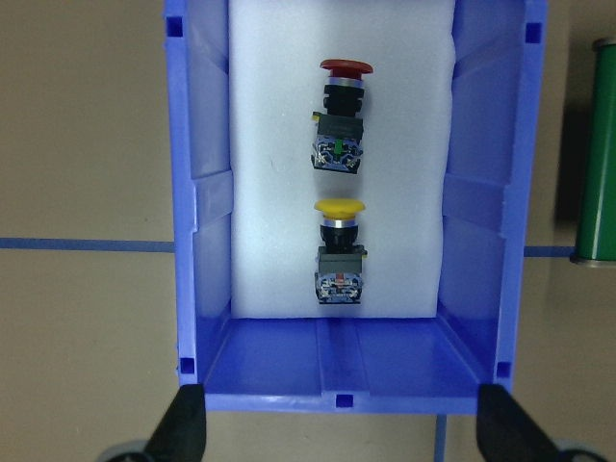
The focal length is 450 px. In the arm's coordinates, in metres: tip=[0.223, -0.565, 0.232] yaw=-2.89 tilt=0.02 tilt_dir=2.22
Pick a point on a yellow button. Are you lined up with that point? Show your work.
Yellow button: pixel (337, 209)
Spot straight below the gripper: (326, 277)
Gap right in the image ~ 0.008 m
Gap up in the image ~ 0.053 m
Image right, in the arm's axes = (cos(yaw), sin(yaw)) = (cos(-2.89), sin(-2.89)) = (-0.969, -0.249)
Image up, in the arm's axes = (-sin(yaw), cos(yaw)) = (0.249, -0.969)
Move = gap right * image right + gap up * image up = 0.008 * (-0.969, -0.249) + 0.053 * (0.249, -0.969) = (0.005, -0.053) m
Target = tip + move = (0.223, -0.565) + (0.005, -0.053) = (0.228, -0.618) m
Distance to move = sqrt(0.005**2 + (-0.053)**2) = 0.053 m
Lined up (within 0.02 m)? 0.053 >= 0.02, so no
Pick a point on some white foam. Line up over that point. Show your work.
White foam: pixel (281, 38)
Spot straight below the gripper: (326, 277)
Gap right in the image ~ -0.031 m
Gap up in the image ~ 0.180 m
Image right, in the arm's axes = (cos(yaw), sin(yaw)) = (cos(-2.89), sin(-2.89)) = (-0.969, -0.249)
Image up, in the arm's axes = (-sin(yaw), cos(yaw)) = (0.249, -0.969)
Move = gap right * image right + gap up * image up = -0.031 * (-0.969, -0.249) + 0.180 * (0.249, -0.969) = (0.075, -0.167) m
Target = tip + move = (0.223, -0.565) + (0.075, -0.167) = (0.298, -0.732) m
Distance to move = sqrt(0.075**2 + (-0.167)**2) = 0.183 m
Lined up before the move (within 0.02 m)? 0.183 >= 0.02, so no
